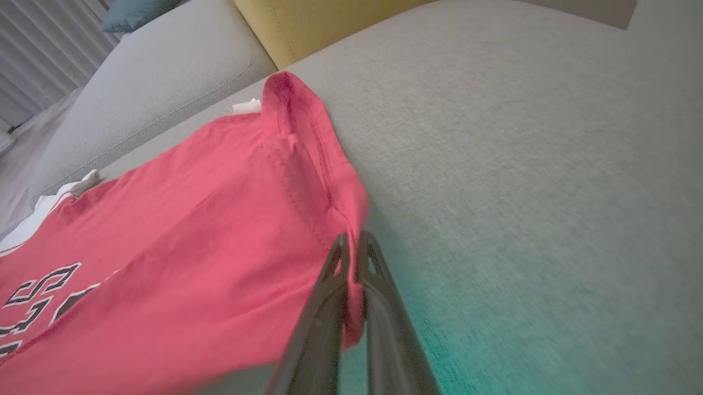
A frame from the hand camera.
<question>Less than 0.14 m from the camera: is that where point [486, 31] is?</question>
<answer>nope</answer>
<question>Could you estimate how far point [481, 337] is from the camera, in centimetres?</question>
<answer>11.7</answer>
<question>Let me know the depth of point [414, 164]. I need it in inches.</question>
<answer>6.9</answer>
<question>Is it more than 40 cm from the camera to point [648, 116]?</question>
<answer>nope</answer>
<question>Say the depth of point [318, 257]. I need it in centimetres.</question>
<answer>13.8</answer>
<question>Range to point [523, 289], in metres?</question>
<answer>0.122</answer>
